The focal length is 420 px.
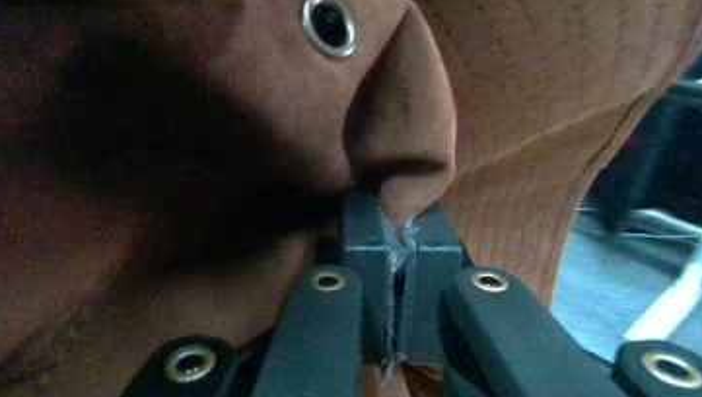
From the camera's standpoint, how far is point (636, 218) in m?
1.81

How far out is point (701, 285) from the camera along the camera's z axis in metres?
1.47

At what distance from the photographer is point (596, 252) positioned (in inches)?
64.64

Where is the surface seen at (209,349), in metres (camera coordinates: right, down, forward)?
(-0.021, 0.022, 0.061)

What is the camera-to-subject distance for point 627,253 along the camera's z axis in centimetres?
162.7

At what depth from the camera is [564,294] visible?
4.684ft

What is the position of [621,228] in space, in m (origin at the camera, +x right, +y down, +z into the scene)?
(1.081, 0.120, 1.708)

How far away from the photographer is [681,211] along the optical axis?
1.70 meters

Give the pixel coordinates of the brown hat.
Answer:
(533,71)

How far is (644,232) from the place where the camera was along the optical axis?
1749 millimetres

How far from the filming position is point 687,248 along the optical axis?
5.443 feet
